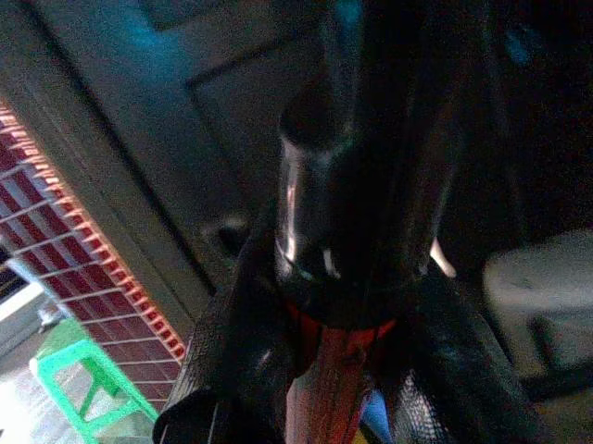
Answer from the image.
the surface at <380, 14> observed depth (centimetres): 4.7
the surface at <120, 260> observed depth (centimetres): 52.9
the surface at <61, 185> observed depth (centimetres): 46.6
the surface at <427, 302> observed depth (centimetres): 6.3
